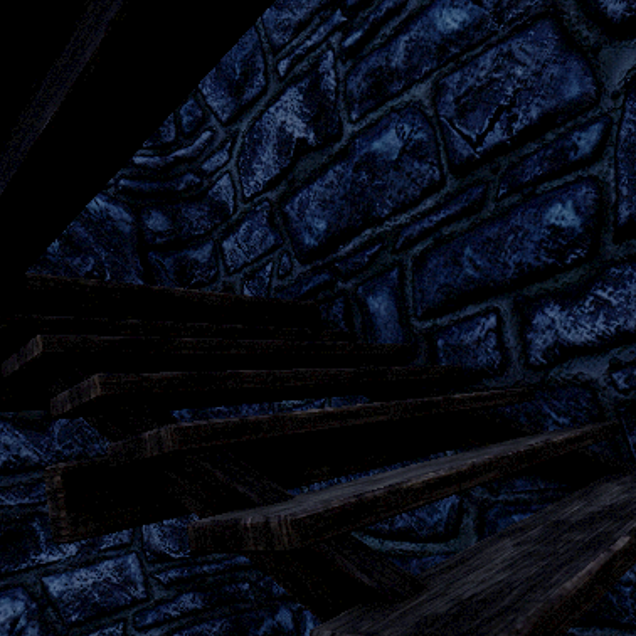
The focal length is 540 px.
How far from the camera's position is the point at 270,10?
4.22 meters

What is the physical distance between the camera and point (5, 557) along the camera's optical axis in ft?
10.9

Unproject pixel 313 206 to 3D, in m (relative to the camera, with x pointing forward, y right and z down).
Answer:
(3.81, -0.01, -0.73)

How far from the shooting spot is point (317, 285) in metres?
3.75

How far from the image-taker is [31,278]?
2.39 metres

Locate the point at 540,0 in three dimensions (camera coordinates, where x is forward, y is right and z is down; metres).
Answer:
(2.74, 1.07, -1.48)

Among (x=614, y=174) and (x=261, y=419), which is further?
(x=614, y=174)

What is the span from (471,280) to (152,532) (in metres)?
2.96

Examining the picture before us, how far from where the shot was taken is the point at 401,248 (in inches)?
128

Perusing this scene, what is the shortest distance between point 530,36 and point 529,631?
112 inches

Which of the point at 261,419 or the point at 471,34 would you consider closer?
the point at 261,419

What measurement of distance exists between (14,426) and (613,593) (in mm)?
3659

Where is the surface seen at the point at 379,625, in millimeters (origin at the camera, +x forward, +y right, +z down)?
(780, 96, 482)

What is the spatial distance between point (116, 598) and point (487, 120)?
12.6 ft

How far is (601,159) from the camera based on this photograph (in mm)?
2462

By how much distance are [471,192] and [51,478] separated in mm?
2408

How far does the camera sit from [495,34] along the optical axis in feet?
9.51

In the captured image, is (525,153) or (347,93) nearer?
(525,153)

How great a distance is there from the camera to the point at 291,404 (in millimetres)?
3877

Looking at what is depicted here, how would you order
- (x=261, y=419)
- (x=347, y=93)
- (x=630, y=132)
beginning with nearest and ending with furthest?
(x=261, y=419)
(x=630, y=132)
(x=347, y=93)

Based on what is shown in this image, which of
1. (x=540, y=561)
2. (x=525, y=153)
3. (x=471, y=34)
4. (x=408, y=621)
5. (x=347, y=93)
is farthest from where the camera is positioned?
(x=347, y=93)

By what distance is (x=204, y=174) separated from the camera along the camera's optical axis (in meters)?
4.77

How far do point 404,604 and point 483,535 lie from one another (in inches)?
83.7
